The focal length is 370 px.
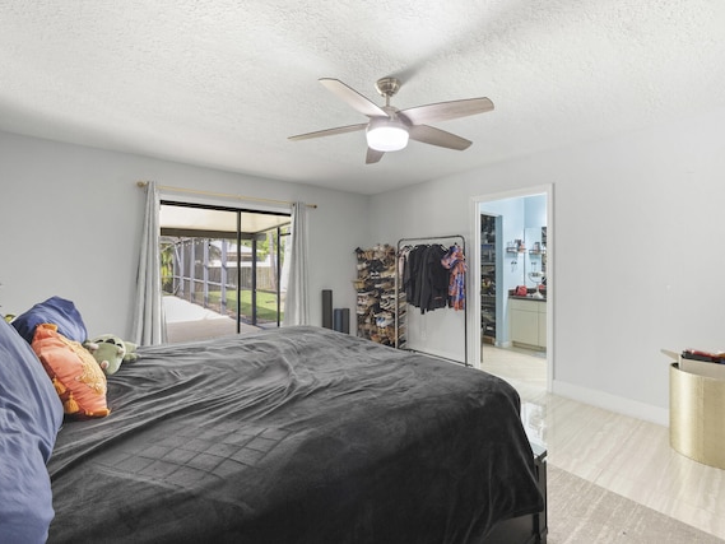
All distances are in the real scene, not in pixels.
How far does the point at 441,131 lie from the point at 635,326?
2365mm

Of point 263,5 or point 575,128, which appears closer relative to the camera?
point 263,5

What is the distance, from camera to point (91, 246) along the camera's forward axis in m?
3.54

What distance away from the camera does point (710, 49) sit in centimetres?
187

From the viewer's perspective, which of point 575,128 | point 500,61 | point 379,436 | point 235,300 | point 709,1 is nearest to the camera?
point 379,436

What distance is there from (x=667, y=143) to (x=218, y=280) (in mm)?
4730

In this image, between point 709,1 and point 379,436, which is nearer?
point 379,436

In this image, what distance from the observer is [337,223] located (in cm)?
533

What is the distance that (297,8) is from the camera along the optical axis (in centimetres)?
164

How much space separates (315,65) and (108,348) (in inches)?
73.0

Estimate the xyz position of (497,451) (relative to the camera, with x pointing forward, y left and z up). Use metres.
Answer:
(1.49, -0.55, -0.73)

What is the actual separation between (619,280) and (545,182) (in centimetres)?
114

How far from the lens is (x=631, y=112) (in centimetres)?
265

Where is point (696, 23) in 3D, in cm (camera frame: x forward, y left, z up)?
(168, -156, 116)

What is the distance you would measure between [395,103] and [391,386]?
1.92 m

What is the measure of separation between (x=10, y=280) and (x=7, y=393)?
3059 mm

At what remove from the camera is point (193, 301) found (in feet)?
14.8

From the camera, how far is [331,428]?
1.19 metres

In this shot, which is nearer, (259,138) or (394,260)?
(259,138)

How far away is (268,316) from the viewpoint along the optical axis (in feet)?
16.5

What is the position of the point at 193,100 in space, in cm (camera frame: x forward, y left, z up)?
(252, 116, 118)

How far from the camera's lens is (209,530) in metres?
0.82

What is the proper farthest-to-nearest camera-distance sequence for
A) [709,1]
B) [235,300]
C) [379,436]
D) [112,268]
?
1. [235,300]
2. [112,268]
3. [709,1]
4. [379,436]
